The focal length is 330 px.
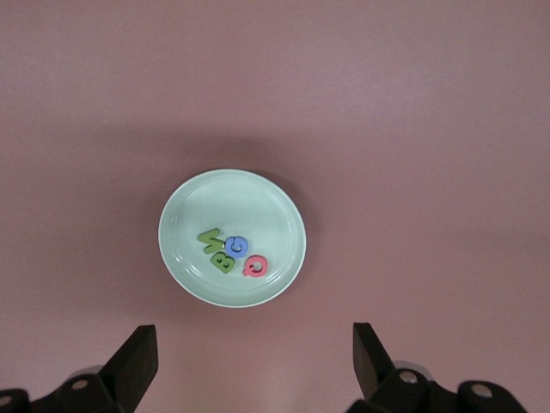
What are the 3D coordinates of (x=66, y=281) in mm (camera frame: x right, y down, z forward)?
(-322, 113, 505)

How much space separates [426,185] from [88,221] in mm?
471

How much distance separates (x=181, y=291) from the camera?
49.9 centimetres

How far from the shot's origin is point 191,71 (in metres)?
0.41

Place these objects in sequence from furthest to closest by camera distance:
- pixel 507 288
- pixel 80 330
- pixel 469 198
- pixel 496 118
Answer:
pixel 80 330
pixel 507 288
pixel 469 198
pixel 496 118

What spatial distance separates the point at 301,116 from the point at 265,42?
97 millimetres

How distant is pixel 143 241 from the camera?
0.48 meters

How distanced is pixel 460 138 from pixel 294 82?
0.722ft

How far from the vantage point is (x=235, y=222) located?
45.9cm

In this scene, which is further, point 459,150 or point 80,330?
point 80,330

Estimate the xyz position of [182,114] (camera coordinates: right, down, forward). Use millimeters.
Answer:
(-121, -120, 425)

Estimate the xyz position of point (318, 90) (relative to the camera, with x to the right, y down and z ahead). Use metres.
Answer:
(0.051, -0.144, 0.410)

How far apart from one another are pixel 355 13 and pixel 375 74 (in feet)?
0.24

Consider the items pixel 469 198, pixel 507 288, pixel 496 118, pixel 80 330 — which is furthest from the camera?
pixel 80 330

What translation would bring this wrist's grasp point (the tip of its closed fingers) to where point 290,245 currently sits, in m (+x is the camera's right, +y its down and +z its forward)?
(0.029, -0.008, 0.298)

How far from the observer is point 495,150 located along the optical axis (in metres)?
0.42

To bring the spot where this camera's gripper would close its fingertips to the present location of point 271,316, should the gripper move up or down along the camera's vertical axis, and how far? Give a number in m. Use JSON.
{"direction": "down", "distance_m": 0.104}

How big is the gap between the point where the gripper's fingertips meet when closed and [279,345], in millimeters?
387

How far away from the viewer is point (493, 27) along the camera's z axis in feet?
1.25

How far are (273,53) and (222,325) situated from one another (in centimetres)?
39.4

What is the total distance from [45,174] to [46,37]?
175 millimetres

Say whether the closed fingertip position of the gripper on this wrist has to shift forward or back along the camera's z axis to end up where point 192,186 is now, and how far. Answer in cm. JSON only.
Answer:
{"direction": "forward", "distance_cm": 27.2}

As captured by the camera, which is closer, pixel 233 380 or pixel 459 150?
pixel 459 150

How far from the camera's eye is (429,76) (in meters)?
0.40

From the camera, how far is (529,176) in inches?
16.74

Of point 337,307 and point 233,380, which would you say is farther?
point 233,380

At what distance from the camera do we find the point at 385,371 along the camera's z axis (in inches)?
4.40
